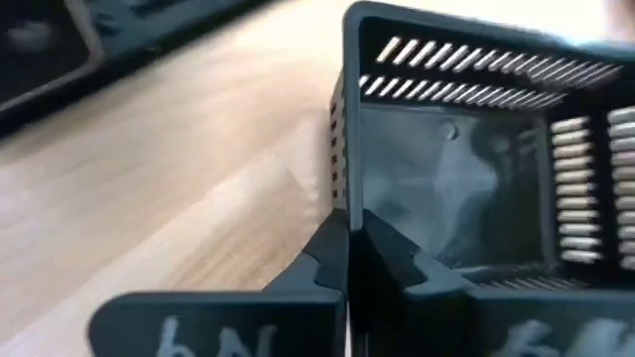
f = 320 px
Prompt: Which is at less depth: point [133, 131] or point [622, 105]?
Response: Point [133, 131]

Prompt: between point [97, 254] and point [379, 82] which is further from camera
Response: Point [379, 82]

Prompt: Quick one: depth of point [316, 122]?
Response: About 14.1 centimeters

Prompt: For my depth test, please say which of point [28, 255] and point [468, 65] is the farther object.
Response: Point [468, 65]

Prompt: Find the distance between point [316, 122] and point [379, 82].
Response: About 3.4 centimeters

Prompt: Report the point-to-point distance between point [97, 254] and point [468, 65].
Response: About 15.2 centimeters

Prompt: Judging from the image, how far is point [28, 255] from point [622, 105]?
Response: About 25.4 centimeters

